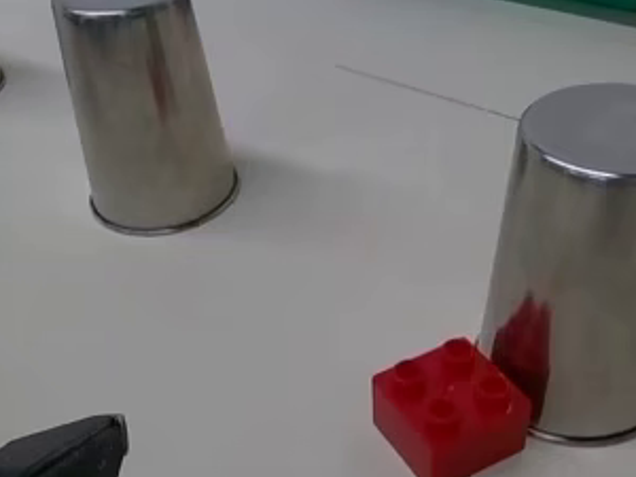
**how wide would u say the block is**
It measures about 3.6 centimetres.

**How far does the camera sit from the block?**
Estimated at 21.4 centimetres.

